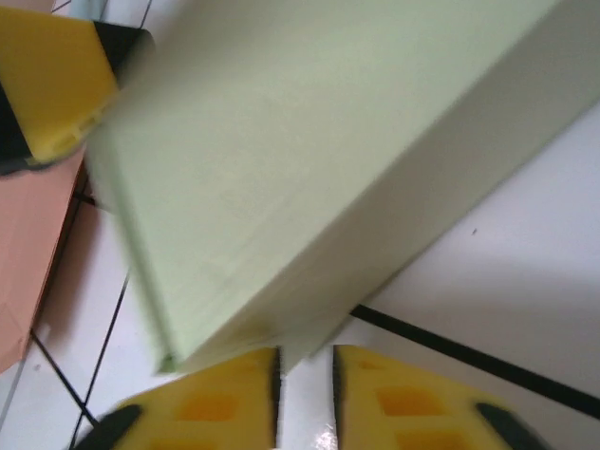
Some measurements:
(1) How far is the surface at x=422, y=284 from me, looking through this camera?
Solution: 9.9 cm
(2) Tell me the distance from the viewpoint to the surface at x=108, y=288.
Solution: 20.3 cm
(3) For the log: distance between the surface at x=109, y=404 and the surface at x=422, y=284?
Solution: 16.1 cm
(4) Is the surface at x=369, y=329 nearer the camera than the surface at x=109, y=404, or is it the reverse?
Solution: The surface at x=369, y=329
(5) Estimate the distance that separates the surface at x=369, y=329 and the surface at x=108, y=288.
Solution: 15.8 cm
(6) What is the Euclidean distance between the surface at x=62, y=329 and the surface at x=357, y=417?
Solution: 22.9 cm
